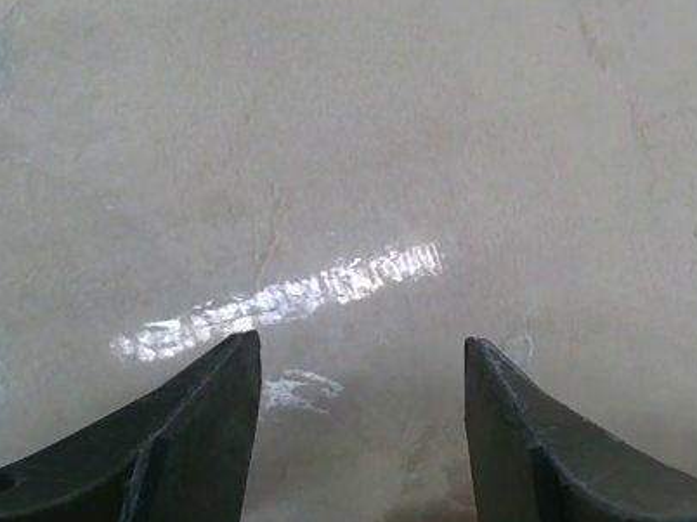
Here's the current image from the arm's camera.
> How far is the surface at (x=579, y=373) from where the picture was taken in inches? Leave out the unit.
9.7
> Distance, the surface at (x=280, y=434) to the surface at (x=560, y=264) in inches? Leave out the unit.
4.8
> The surface at (x=280, y=434): less than 20 inches from camera? (yes/no)
yes
> How far is the surface at (x=184, y=44) from me, looking through this camera in inches? Leave out the unit.
8.7
> What depth does the camera see the surface at (x=45, y=162) at in inches? Leave out the unit.
8.0
> What is the range offset of the surface at (x=278, y=141) behind the surface at (x=4, y=387) in inches? Leave out the unit.
1.5
> Need depth of the surface at (x=560, y=264) from the camera. [inches] Leave out the unit.
9.9
> What's the 3D distance the surface at (x=45, y=162) to the surface at (x=4, y=387) in inches? Leave out the unit.
2.5
